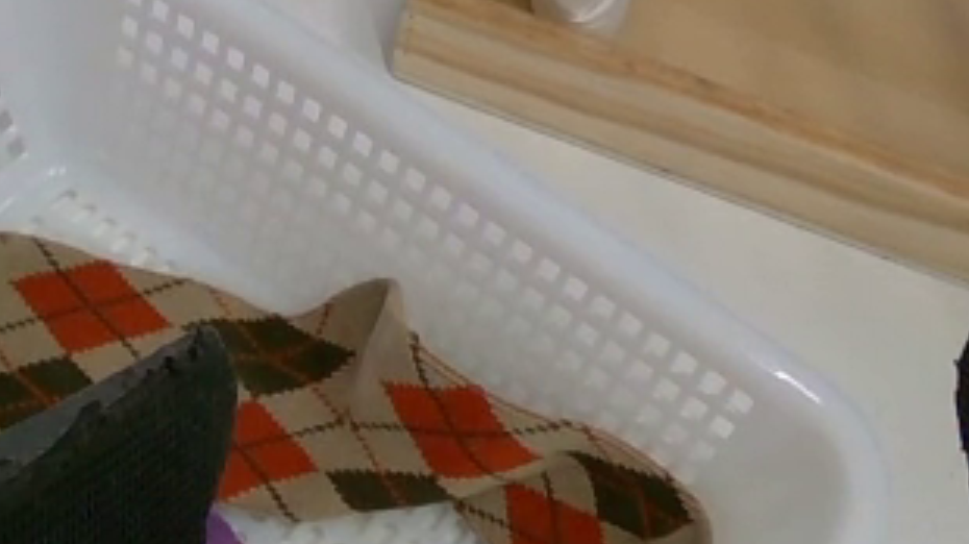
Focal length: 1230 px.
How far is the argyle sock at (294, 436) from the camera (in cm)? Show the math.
Actual size ≈ 7.6 cm
Endpoints: (269, 513), (342, 294)
Apparent size = √((342 - 269)² + (513 - 294)²) = 231 px
Distance from the camera = focal length × actual size / apparent size = 1230 × 7.6 / 231 = 40.5 cm
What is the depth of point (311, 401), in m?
0.41
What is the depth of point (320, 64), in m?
0.39
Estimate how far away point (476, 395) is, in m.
0.39
